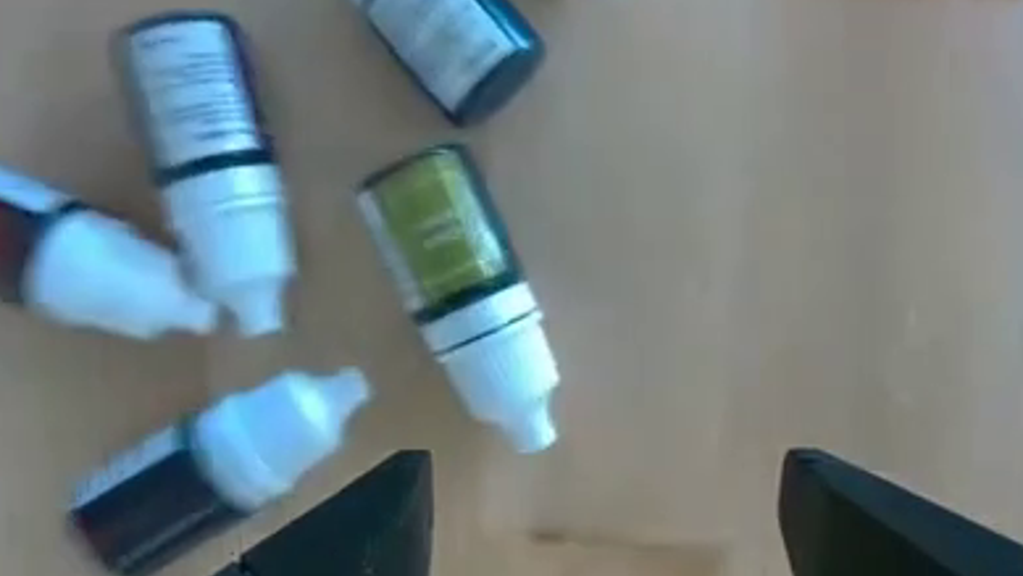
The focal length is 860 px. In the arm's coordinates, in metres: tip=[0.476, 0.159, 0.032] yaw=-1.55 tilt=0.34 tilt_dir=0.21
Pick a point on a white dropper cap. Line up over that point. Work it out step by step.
White dropper cap: pixel (500, 369)
Going straight down, the gripper lands at: (624, 455)
Error right in the picture ≈ -0.020 m
Error up in the picture ≈ 0.015 m
Picture right, in the arm's axes = (cos(yaw), sin(yaw)) = (cos(-1.55), sin(-1.55)) = (0.021, -1.000)
Picture up, in the arm's axes = (-sin(yaw), cos(yaw)) = (1.000, 0.021)
Move = error right × picture right + error up × picture up = -0.020 × (0.021, -1.000) + 0.015 × (1.000, 0.021) = (0.015, 0.020) m
New position = tip + move = (0.476, 0.159) + (0.015, 0.020) = (0.491, 0.179) m
Distance to move = √(0.015² + 0.020²) = 0.025 m
Lined up to begin with (within 0.02 m)? 0.025 ≥ 0.02, so no
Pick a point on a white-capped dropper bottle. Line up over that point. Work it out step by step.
White-capped dropper bottle: pixel (190, 482)
Going straight down, the gripper lands at: (624, 455)
Error right in the picture ≈ -0.066 m
Error up in the picture ≈ -0.002 m
Picture right, in the arm's axes = (cos(yaw), sin(yaw)) = (cos(-1.55), sin(-1.55)) = (0.021, -1.000)
Picture up, in the arm's axes = (-sin(yaw), cos(yaw)) = (1.000, 0.021)
Move = error right × picture right + error up × picture up = -0.066 × (0.021, -1.000) + (-0.002) × (1.000, 0.021) = (-0.003, 0.066) m
New position = tip + move = (0.476, 0.159) + (-0.003, 0.066) = (0.473, 0.225) m
Distance to move = √((-0.003)² + 0.066²) = 0.066 m
Lined up to begin with (within 0.02 m)? 0.066 ≥ 0.02, so no
